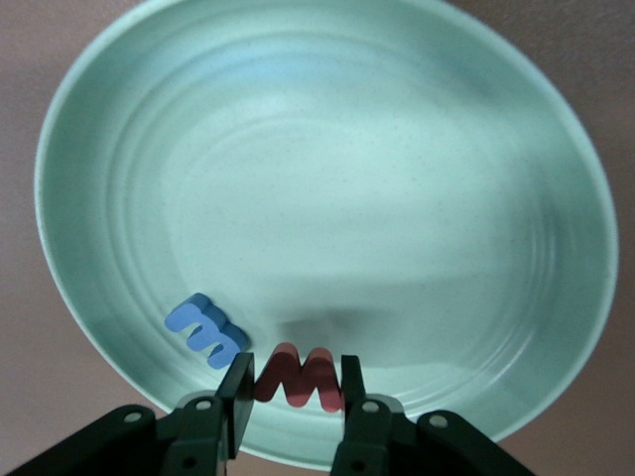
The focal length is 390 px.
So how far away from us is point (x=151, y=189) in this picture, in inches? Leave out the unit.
6.0
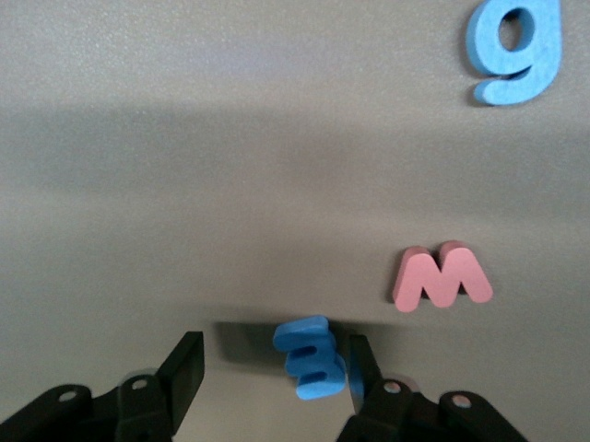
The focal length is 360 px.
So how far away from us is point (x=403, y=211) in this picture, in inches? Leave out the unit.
5.2
